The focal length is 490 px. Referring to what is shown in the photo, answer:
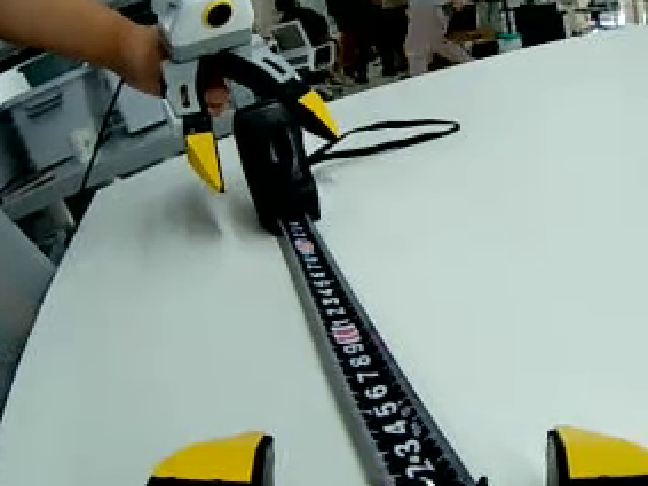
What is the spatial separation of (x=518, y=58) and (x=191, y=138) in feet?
1.963

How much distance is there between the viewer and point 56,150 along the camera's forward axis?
126.3 cm

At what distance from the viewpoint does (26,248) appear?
404 millimetres

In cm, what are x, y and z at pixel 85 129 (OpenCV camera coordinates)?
(-70.3, -30.7, 125.7)

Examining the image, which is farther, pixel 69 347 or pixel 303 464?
pixel 69 347

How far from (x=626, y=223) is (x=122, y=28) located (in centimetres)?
43.9

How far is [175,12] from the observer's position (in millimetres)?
351

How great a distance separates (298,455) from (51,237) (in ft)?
5.936

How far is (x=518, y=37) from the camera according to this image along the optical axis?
395.2 centimetres

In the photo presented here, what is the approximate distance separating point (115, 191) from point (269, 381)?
50.2 cm

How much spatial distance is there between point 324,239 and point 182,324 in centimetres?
10.5

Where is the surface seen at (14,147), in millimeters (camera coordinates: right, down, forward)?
(-1011, -273, 1307)

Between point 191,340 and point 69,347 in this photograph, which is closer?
point 191,340

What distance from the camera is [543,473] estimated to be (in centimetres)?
12.6

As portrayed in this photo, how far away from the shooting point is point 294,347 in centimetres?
22.2

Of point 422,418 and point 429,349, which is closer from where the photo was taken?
point 422,418

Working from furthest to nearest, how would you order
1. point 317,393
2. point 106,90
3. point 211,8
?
point 106,90 > point 211,8 > point 317,393

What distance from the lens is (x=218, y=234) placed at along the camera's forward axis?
36.7 centimetres

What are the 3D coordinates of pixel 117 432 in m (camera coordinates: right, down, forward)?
(-0.098, 0.087, 0.198)

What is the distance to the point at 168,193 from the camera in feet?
1.700

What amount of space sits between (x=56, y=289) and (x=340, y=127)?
36.4cm

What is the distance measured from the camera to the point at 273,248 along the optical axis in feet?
1.053

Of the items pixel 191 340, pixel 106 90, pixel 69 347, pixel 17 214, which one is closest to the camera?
pixel 191 340
